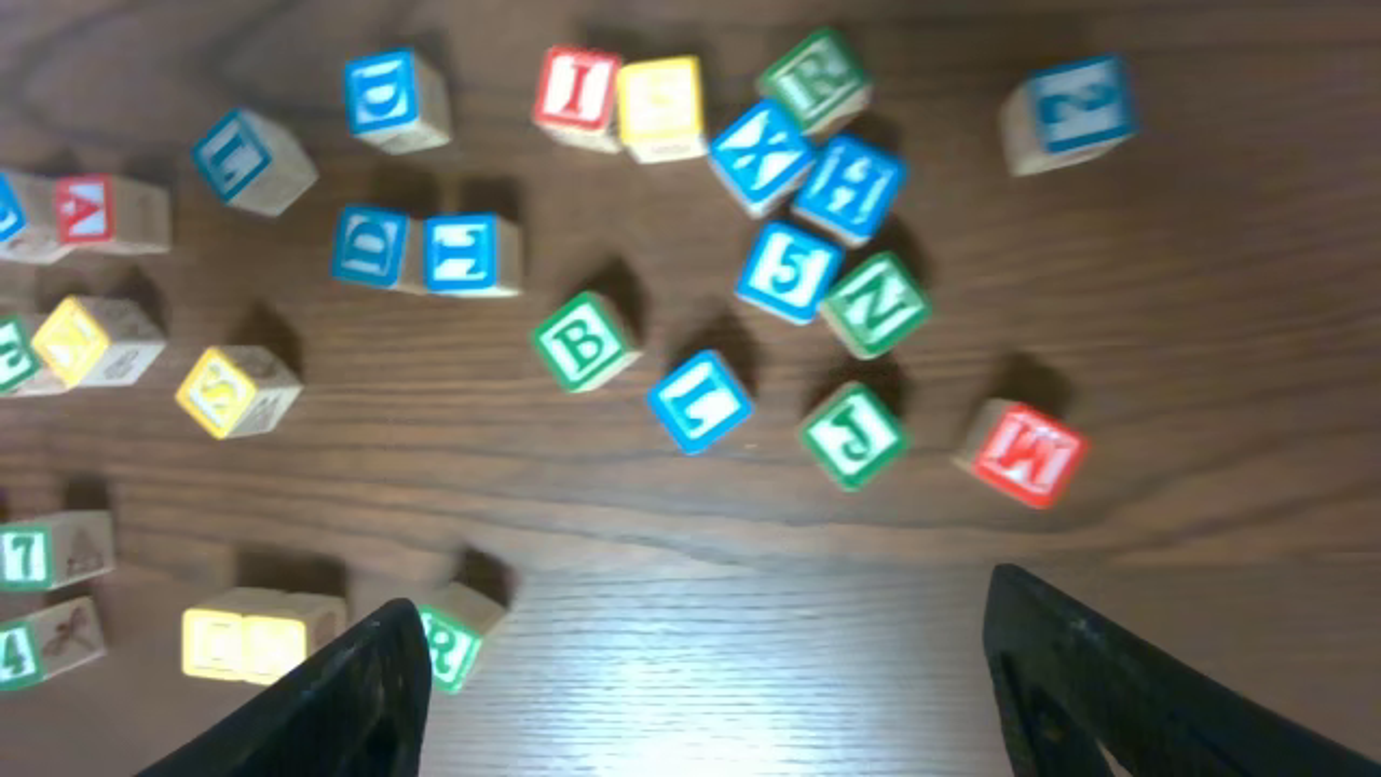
- the blue block at pixel (702, 406) est. width: 3 cm
- gripper opening for the yellow block at pixel (659, 85): 3 cm
